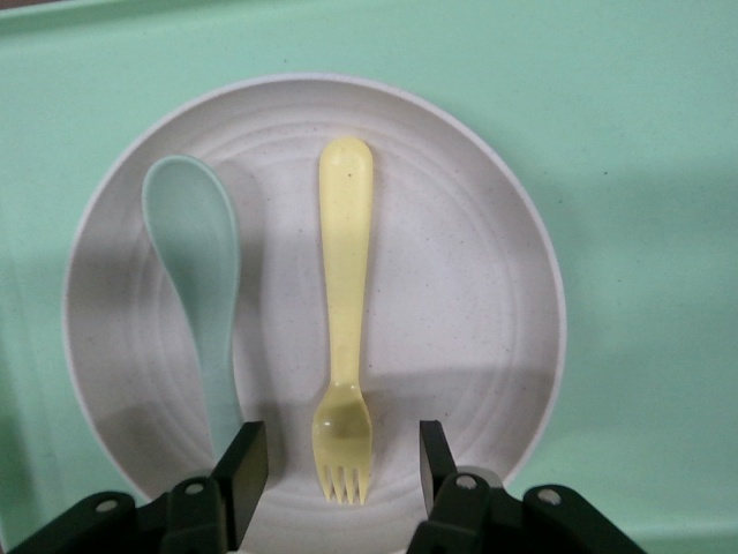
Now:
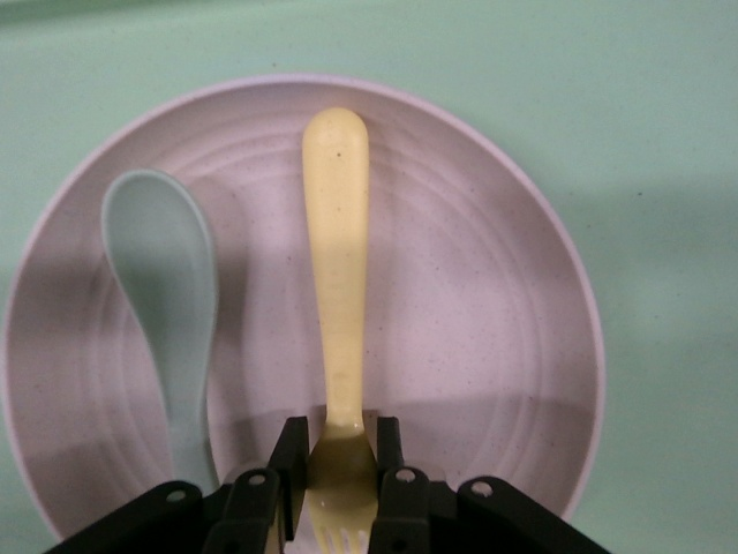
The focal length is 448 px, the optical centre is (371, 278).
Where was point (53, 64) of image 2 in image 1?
[93, 62]
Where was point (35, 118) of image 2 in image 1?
[78, 110]
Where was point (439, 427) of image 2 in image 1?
[429, 375]
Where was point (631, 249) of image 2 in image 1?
[596, 222]
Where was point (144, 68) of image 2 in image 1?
[172, 65]
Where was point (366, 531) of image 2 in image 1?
[366, 457]
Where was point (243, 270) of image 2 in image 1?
[261, 241]
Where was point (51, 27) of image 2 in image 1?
[90, 29]
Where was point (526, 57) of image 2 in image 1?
[506, 52]
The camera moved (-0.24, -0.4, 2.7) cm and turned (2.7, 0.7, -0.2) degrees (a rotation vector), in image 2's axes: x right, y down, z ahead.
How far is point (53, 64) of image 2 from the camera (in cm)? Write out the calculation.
Match in image 1: (93, 62)
Lens distortion: small
With the camera's turn undone = (93, 62) rotated by (-2.7, -0.7, 0.2) degrees = (92, 85)
Shift in x = 92 - 53 = 39 px
Pixels from centre = 92 - 371 = -279 px
Depth = (focal length * move right - pixels from centre * move ahead) / shift = (448 * (-0.24) - (-279) * 2.7) / 39 = (-107.52 - (-753.3)) / 39 = 645.78 / 39 = 16.6 cm
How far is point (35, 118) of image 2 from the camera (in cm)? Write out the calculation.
Match in image 1: (78, 110)
Lens distortion: small
With the camera's turn undone = (78, 110) rotated by (-2.7, -0.7, 0.2) degrees = (76, 131)
Shift in x = 76 - 35 = 41 px
Pixels from centre = 76 - 371 = -295 px
Depth = (focal length * move right - pixels from centre * move ahead) / shift = (448 * (-0.24) - (-295) * 2.7) / 41 = (-107.52 - (-796.5)) / 41 = 688.98 / 41 = 16.8 cm
